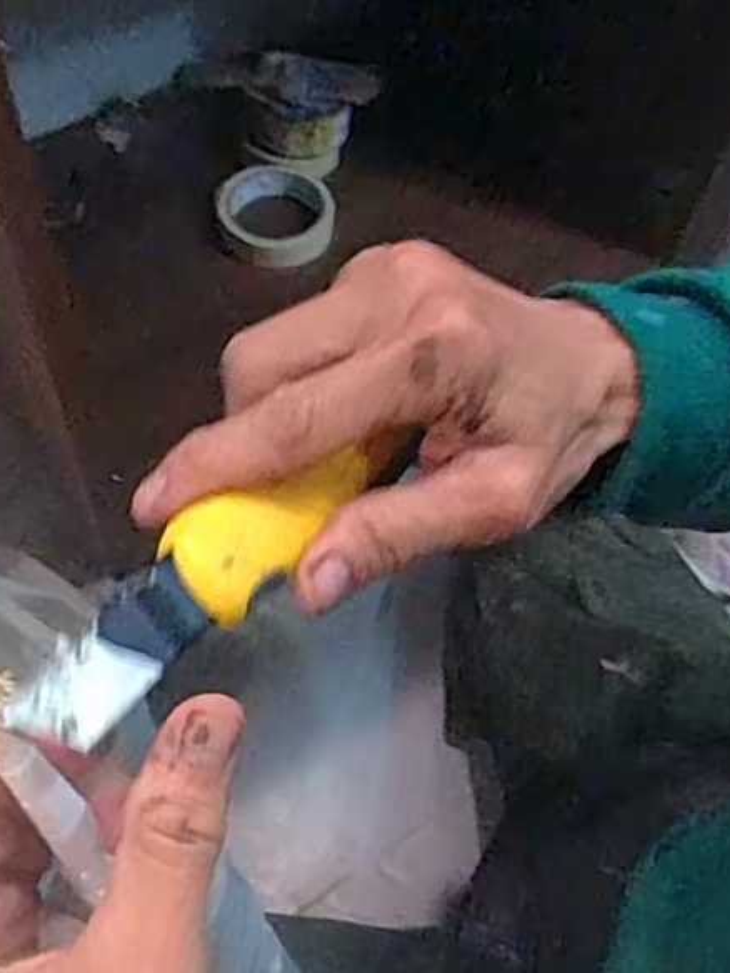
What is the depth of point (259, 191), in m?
0.811
